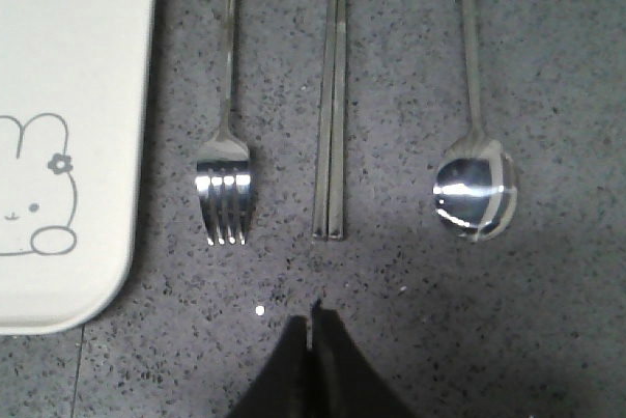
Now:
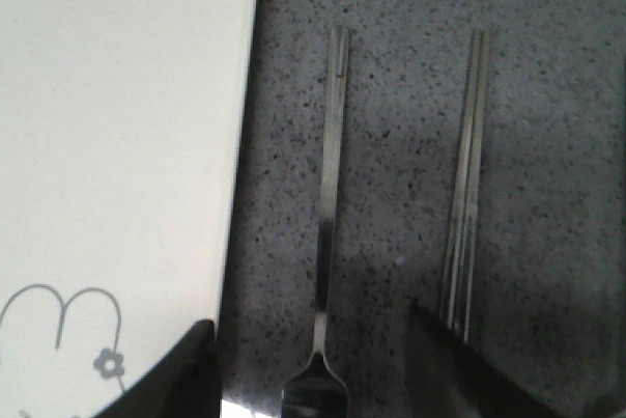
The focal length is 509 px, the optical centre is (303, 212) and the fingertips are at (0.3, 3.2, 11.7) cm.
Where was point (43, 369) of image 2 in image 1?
[6, 174]
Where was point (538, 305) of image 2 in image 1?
[400, 89]
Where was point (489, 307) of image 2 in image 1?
[362, 94]
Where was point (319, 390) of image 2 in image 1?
[228, 158]
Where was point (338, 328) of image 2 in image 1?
[244, 123]
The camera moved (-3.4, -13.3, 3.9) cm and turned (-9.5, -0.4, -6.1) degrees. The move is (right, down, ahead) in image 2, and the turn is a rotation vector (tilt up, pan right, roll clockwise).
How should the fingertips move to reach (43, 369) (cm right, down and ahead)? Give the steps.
Same point in image 1: (6, 174)
Lens distortion: small
Corrected for the turn = (6, 174) rotated by (9.5, 0.4, 6.1) degrees = (12, 55)
Shift in y = 55 - 369 = -314 px
Pixels from centre = 55 - 212 = -157 px
Depth = (focal length × move down - pixels from centre × move ahead) / shift = (509 × (-13.3) - (-157) × 3.9) / (-314) = (-6769.7 - (-612.3)) / (-314) = -6157.4 / (-314) = 19.6 cm
Right of the camera = (x - centre x) × depth / focal length = (43 - 303) × 19.6 / 509 = -10.0 cm
Down from the camera = (y - centre y) × depth / focal length = (369 - 212) × 19.6 / 509 = 6.0 cm
From the fingertips = (right, down, depth) - fingertips = (-10.0, 6.0, 19.6) - (0.3, 3.2, 11.7) = (-10.3, 2.8, 7.9) cm
Is that point where the fingertips would close? no
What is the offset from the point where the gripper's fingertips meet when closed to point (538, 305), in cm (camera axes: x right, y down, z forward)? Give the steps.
Same point in image 1: (400, 89)
Lens distortion: small
Corrected for the turn = (400, 89) rotated by (9.5, 0.4, 6.1) degrees = (427, 7)
Shift in y = 7 - 305 = -298 px
Pixels from centre = 7 - 212 = -205 px
Depth = (focal length × move down - pixels from centre × move ahead) / shift = (509 × (-13.3) - (-205) × 3.9) / (-298) = (-6769.7 - (-799.5)) / (-298) = -5970.2 / (-298) = 20.0 cm
Right of the camera = (x - centre x) × depth / focal length = (538 - 303) × 20.0 / 509 = 9.2 cm
Down from the camera = (y - centre y) × depth / focal length = (305 - 212) × 20.0 / 509 = 3.7 cm
From the fingertips = (right, down, depth) - fingertips = (9.2, 3.7, 20.0) - (0.3, 3.2, 11.7) = (8.9, 0.5, 8.3) cm
Is that point where the fingertips would close? no
